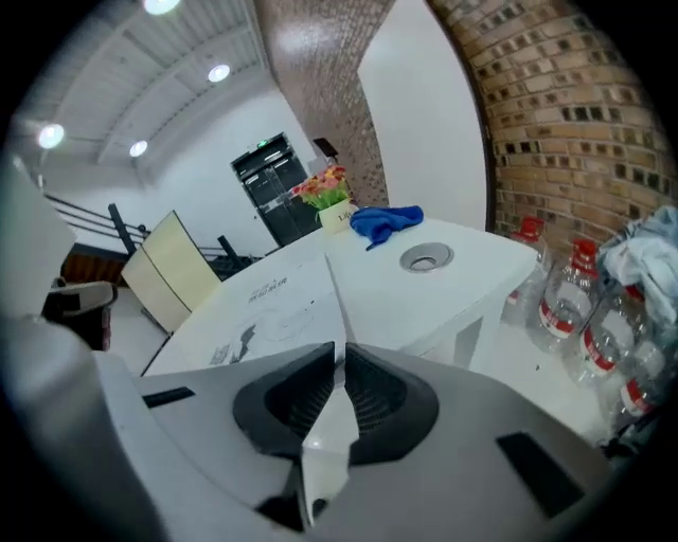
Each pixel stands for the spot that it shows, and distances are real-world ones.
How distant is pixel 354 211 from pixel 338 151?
286.5 cm

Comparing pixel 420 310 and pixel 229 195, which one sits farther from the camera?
pixel 229 195

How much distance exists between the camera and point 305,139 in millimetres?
4123

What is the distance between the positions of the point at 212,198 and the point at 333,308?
6134 mm

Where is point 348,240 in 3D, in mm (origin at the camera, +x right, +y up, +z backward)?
(21, 64, -365)

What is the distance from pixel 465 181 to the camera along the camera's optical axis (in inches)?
21.16

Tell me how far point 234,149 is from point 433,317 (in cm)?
616.8

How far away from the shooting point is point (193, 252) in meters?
1.797

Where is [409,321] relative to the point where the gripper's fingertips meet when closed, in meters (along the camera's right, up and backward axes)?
(0.067, 0.008, -0.018)

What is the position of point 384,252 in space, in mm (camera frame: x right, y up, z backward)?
(70, 25, -243)

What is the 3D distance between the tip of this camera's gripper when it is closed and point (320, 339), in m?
0.035

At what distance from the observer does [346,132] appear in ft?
5.967

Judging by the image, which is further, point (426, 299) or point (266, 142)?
point (266, 142)

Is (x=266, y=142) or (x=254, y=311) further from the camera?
(x=266, y=142)

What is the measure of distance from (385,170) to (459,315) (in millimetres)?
1378

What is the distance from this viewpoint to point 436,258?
170 mm

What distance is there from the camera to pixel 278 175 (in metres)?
4.475

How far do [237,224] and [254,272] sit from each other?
5362mm

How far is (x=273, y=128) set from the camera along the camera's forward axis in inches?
148.75

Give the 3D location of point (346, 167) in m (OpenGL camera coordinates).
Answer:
(0.147, 1.822, -2.610)

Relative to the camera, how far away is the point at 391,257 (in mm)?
221

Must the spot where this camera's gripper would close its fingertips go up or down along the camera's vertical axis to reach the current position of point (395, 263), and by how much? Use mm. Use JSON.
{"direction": "up", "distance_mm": 60}

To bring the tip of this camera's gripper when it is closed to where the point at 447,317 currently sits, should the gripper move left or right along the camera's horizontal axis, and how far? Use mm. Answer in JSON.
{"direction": "right", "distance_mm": 94}

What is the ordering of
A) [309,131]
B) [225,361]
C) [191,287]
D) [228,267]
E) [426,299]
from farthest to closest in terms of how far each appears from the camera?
[228,267]
[309,131]
[191,287]
[225,361]
[426,299]

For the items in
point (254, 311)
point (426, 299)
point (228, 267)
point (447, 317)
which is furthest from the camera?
point (228, 267)

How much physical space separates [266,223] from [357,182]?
3.609 m

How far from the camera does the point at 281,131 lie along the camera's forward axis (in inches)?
152.49
